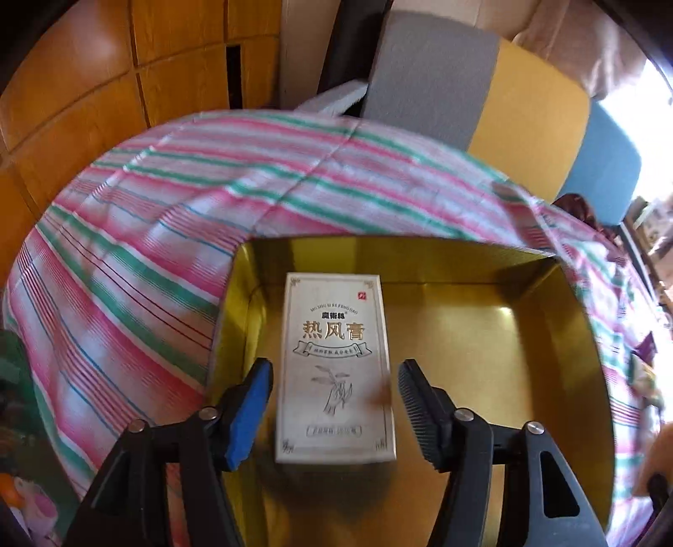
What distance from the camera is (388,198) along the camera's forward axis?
26.2 cm

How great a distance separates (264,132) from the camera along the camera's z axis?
0.331 m

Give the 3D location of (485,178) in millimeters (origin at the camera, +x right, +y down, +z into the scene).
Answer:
(229, -175, 313)

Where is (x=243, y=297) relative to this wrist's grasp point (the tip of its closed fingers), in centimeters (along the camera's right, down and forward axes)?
(-5.7, -3.3, 2.7)

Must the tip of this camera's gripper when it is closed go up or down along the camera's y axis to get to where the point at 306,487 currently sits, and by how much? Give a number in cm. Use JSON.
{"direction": "down", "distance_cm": 7.9}

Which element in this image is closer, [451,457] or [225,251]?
[451,457]

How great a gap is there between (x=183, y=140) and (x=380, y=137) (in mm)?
325

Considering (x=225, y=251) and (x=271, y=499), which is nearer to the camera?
(x=271, y=499)

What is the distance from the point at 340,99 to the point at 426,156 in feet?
1.211

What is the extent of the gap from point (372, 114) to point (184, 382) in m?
0.899

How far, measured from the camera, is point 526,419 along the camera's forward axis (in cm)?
14.5

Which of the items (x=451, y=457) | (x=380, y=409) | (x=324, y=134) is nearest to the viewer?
(x=451, y=457)

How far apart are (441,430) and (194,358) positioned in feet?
0.519

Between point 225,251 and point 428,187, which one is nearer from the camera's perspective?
point 225,251

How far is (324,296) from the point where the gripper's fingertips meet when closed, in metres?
0.034

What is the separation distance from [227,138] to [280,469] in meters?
0.420

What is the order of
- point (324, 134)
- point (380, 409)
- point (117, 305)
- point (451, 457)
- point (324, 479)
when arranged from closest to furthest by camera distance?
1. point (451, 457)
2. point (380, 409)
3. point (324, 479)
4. point (117, 305)
5. point (324, 134)

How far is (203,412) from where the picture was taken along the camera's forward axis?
0.072m

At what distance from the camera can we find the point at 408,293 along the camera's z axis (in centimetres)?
19.7

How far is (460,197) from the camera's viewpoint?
0.914 feet

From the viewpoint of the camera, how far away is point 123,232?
0.210 meters

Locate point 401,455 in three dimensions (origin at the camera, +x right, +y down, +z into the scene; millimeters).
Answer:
(42, 100, 134)

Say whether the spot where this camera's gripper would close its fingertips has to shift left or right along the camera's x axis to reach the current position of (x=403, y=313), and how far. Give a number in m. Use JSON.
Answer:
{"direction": "right", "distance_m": 0.052}

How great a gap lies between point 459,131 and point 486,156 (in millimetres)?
122

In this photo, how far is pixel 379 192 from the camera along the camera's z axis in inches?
10.47

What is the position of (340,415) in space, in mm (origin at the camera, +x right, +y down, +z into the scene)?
(3, 51, 101)

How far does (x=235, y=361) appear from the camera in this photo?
0.450ft
